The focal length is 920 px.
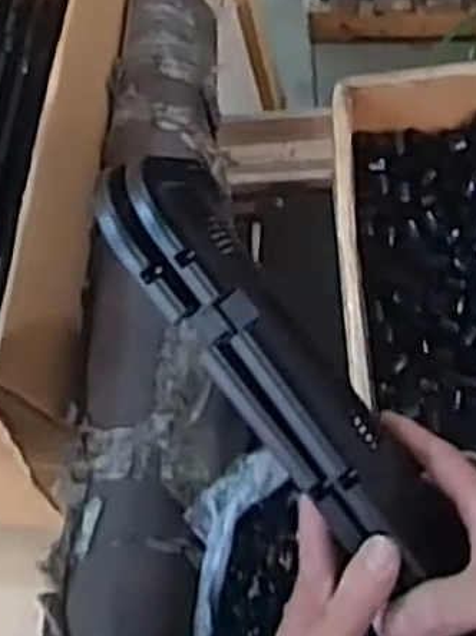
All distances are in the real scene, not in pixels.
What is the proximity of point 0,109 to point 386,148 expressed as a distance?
39.5cm

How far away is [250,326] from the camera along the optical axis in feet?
1.877

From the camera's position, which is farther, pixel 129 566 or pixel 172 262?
pixel 129 566

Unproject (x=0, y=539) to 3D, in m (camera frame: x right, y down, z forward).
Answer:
(-0.227, 0.208, 0.999)

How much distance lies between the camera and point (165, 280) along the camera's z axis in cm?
56.9

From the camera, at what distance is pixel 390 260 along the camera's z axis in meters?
0.973

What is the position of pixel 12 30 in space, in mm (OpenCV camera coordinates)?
(-234, -297, 948)

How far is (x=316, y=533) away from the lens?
1.957ft

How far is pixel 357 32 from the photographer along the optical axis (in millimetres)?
1911

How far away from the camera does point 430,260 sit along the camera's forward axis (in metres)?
0.967

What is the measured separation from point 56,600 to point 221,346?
340mm

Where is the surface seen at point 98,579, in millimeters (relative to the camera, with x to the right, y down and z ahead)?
(-104, 196, 787)

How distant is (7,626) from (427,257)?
0.535m

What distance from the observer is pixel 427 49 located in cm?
188.5

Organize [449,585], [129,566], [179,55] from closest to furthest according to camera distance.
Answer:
[449,585] < [129,566] < [179,55]

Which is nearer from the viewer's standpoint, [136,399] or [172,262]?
[172,262]

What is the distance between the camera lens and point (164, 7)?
38.96 inches

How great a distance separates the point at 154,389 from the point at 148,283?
0.859ft

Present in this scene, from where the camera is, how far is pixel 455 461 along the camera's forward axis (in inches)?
23.31

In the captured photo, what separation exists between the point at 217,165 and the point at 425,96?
248mm

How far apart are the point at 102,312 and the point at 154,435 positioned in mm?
126

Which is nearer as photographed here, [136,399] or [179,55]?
[136,399]

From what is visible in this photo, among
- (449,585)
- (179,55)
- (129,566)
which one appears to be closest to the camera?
(449,585)
